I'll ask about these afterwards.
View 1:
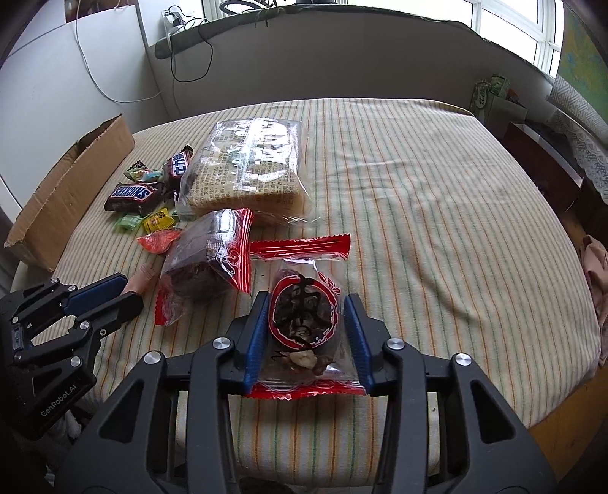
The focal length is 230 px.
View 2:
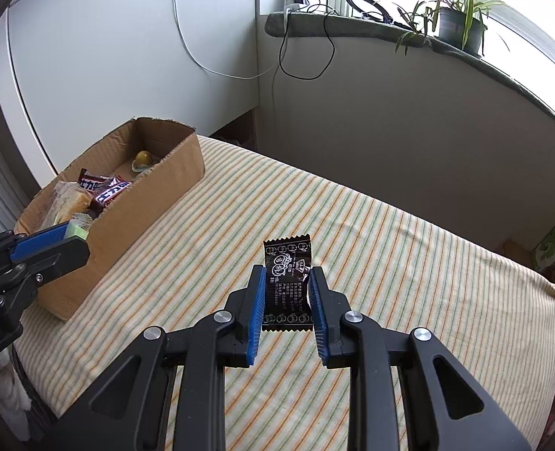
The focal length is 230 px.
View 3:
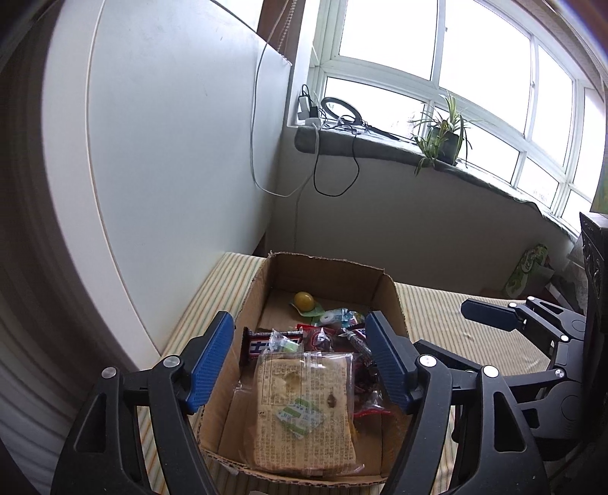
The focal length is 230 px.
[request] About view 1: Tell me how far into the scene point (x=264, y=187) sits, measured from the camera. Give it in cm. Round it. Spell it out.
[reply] Fourteen centimetres.
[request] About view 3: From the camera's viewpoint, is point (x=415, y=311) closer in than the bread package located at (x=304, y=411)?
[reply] No.
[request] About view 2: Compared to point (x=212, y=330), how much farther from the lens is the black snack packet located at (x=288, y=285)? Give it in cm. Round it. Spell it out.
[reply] Four centimetres.
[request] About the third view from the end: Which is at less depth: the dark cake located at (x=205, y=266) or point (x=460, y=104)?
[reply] The dark cake located at (x=205, y=266).
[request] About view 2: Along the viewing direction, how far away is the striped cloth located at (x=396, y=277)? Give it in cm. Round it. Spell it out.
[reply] Nineteen centimetres.
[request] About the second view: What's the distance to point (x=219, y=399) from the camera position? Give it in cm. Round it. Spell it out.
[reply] Five centimetres.
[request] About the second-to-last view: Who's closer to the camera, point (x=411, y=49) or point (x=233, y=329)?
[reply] Point (x=233, y=329).
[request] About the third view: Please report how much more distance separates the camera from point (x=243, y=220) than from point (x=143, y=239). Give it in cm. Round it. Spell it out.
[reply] Thirty centimetres.
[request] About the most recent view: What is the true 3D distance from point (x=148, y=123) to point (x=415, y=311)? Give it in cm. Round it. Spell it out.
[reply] Forty-two centimetres.
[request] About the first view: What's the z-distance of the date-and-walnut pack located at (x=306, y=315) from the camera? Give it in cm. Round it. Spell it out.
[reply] Ten centimetres.
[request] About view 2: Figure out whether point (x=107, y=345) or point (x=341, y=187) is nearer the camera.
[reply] Point (x=107, y=345).
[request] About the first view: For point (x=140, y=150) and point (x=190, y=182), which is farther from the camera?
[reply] Point (x=140, y=150).
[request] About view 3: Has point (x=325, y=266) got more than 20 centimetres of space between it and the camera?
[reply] Yes.
